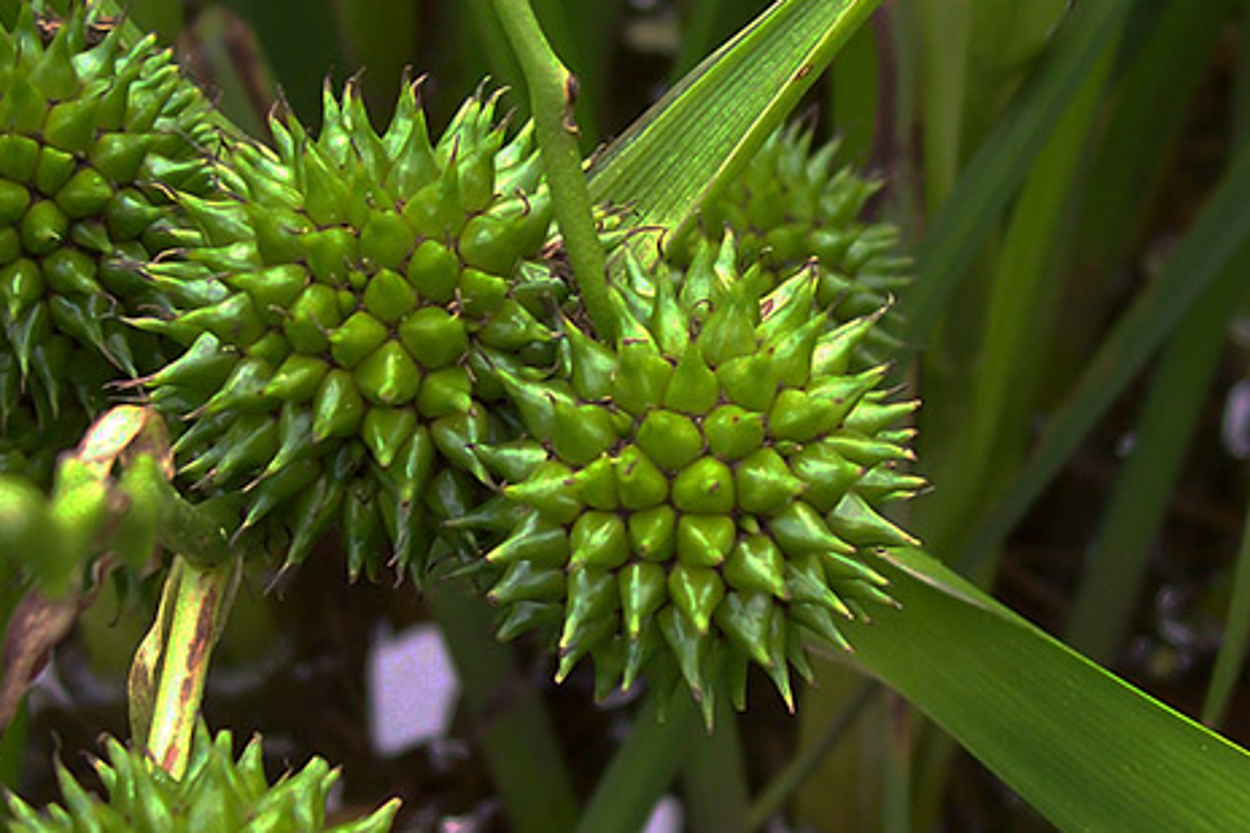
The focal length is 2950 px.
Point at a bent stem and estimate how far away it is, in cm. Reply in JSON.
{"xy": [181, 659], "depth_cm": 15.2}
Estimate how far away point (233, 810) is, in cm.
14.1
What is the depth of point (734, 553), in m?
0.145
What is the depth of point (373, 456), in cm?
15.2
